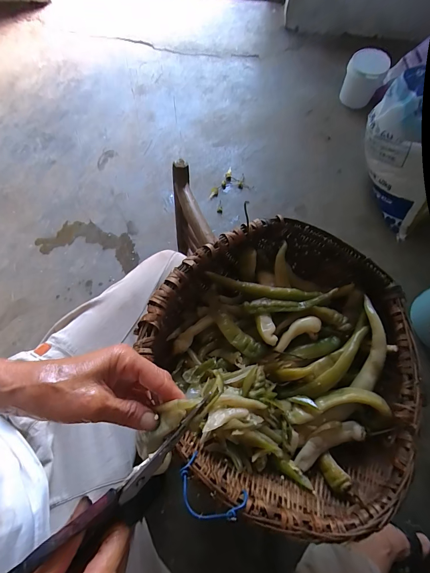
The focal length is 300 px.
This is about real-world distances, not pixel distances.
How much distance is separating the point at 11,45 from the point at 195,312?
1413mm

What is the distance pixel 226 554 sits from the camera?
24.82 inches

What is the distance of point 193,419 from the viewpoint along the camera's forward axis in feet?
0.845

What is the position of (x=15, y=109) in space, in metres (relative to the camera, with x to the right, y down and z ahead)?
(-0.732, -0.648, 1.085)

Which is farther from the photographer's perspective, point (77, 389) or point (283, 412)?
point (283, 412)

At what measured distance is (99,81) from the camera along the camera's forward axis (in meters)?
1.184

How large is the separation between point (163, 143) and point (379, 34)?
1083mm

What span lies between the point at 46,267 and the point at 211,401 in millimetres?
832

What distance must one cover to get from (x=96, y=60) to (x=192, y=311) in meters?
1.413

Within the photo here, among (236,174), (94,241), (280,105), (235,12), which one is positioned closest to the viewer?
(94,241)

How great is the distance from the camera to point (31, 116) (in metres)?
1.095

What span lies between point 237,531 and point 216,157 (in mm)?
1106

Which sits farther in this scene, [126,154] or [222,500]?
[126,154]

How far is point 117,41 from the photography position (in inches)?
50.95

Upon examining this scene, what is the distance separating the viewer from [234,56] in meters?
1.299

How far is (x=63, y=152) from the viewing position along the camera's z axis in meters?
1.056

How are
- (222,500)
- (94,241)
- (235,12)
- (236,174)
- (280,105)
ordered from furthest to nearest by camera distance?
(235,12), (280,105), (236,174), (94,241), (222,500)

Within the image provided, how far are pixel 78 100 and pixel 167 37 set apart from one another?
485mm

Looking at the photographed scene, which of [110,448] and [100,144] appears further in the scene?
[100,144]

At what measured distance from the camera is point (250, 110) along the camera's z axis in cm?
118.7

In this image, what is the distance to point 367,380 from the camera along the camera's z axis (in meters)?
0.397

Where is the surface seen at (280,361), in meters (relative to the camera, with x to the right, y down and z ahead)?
(0.091, 0.105, 0.413)

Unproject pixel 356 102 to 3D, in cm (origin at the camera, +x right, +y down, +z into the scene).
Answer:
(53.6, -69.9, 112.2)
